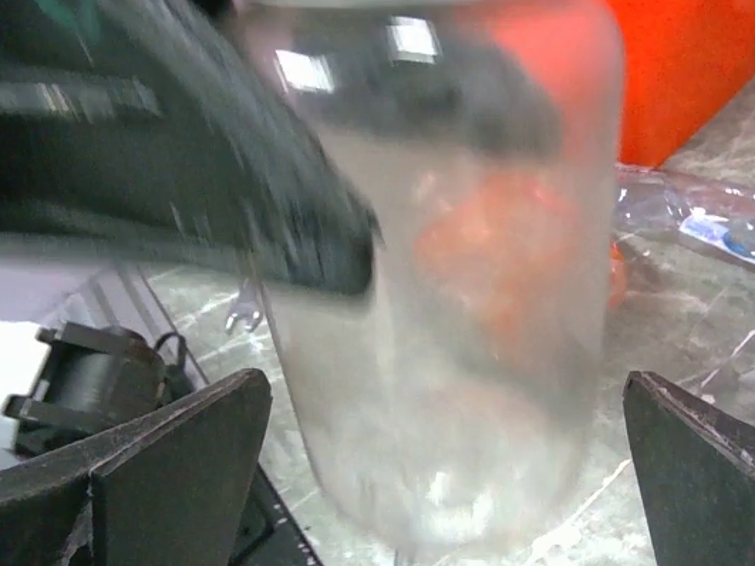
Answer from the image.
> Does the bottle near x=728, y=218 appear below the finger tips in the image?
No.
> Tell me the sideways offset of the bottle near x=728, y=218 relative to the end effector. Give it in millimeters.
Right 181 mm.
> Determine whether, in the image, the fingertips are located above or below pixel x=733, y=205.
Below.
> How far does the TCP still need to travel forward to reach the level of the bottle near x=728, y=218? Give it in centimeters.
Around 23.6 cm.
